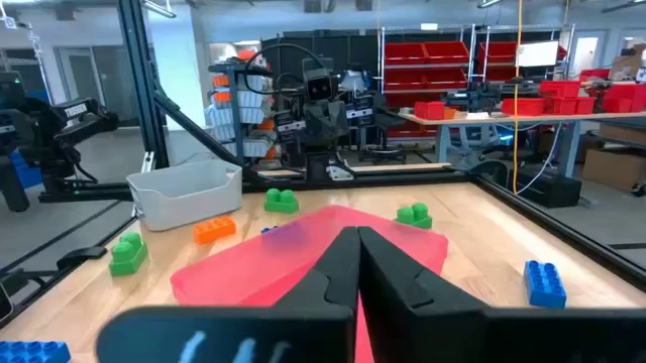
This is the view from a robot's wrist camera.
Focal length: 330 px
When handing tools across in bottom-to-top image order, which of the blue block @ (x=546, y=291) or the blue brick @ (x=16, y=348) passes over last? the blue block
If the image were mirrored left-to-right, which side would the blue block @ (x=546, y=291) be on relative to the blue brick @ (x=16, y=348), left or right? left
Does moving the blue block @ (x=546, y=291) leftward, as the camera sees it, eat into the gap between it and the blue brick @ (x=16, y=348)? yes
